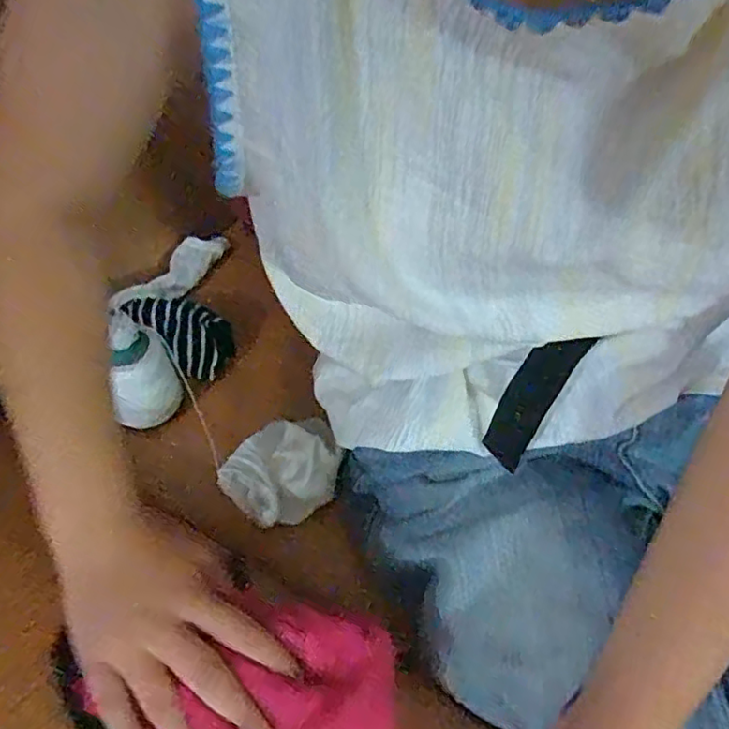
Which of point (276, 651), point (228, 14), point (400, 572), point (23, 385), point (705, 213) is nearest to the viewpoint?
point (228, 14)

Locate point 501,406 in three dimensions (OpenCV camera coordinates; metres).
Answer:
(0.091, 0.028, 0.403)

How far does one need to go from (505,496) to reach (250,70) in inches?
12.00

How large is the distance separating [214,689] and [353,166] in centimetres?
27.8

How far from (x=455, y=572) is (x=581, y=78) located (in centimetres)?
30.6

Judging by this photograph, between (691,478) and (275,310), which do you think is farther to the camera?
(275,310)

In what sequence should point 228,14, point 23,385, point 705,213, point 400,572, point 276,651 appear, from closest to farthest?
point 228,14, point 705,213, point 276,651, point 23,385, point 400,572

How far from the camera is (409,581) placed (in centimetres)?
41.6

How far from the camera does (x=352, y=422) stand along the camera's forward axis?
452 mm

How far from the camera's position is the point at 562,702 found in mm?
370

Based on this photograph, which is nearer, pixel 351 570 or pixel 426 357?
pixel 426 357

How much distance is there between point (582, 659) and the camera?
376 mm

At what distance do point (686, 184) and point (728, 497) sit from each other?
184 mm

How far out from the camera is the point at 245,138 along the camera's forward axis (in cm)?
26.3

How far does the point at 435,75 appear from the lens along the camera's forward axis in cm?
22.7

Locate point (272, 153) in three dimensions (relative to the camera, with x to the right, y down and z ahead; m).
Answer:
(-0.039, -0.090, 0.259)

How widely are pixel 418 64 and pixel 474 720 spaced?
0.348 m

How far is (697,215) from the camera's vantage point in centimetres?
25.2

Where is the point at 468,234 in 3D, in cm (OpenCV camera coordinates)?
(4.6, -5.7, 26.6)

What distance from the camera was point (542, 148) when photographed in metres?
0.242

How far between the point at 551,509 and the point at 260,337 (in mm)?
368

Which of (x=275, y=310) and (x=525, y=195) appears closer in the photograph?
(x=525, y=195)

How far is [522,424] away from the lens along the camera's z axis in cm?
39.1
